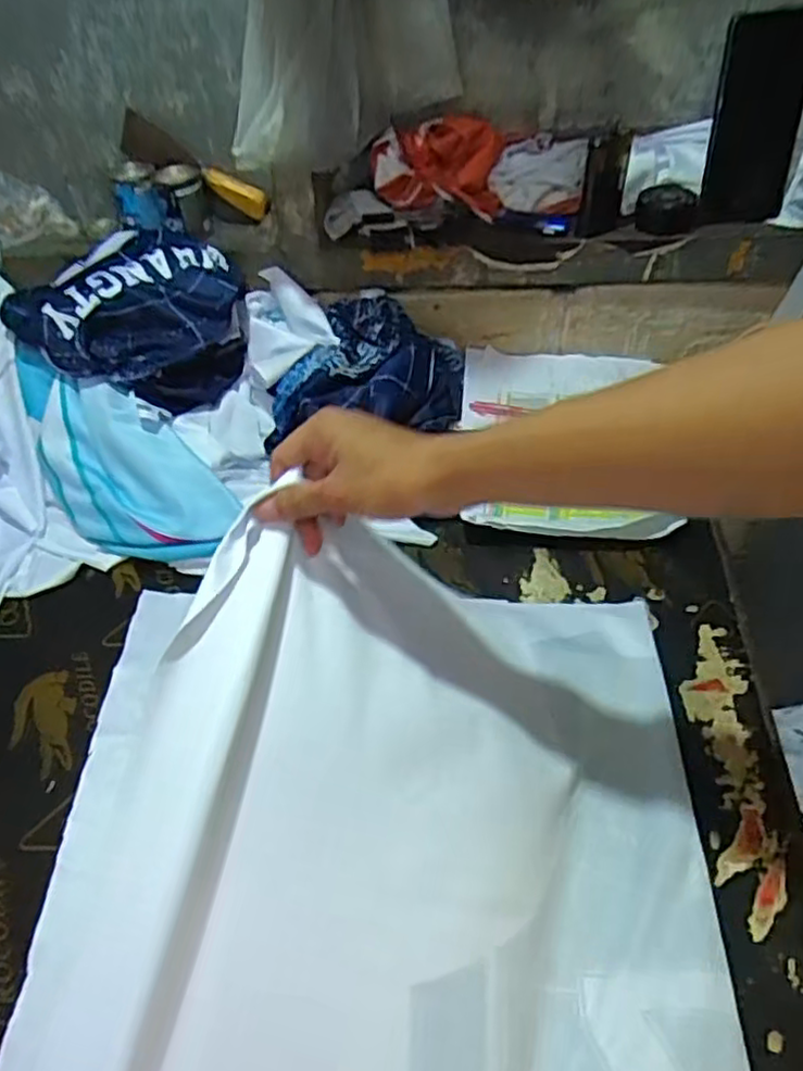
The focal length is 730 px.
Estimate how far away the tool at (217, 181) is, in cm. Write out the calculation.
Edges: (122, 129), (264, 217)
True size across the view ≈ 18.6 cm
Apparent size = √((264 − 122)² + (217 − 129)²) = 167 px
Distance from the camera = focal length × true size / apparent size = 730 × 18.6 / 167 = 81.3 cm
